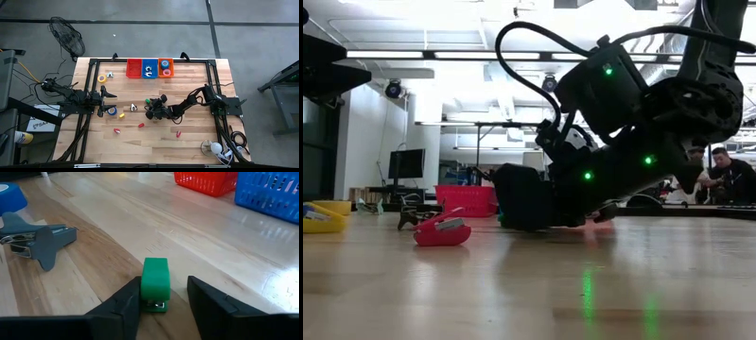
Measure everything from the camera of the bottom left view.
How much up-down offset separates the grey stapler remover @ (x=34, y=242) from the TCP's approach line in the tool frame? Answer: It's 27 mm up.
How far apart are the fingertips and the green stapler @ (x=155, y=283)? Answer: That's about 24 mm.
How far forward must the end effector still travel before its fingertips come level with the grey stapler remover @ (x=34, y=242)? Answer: Still 9 mm.
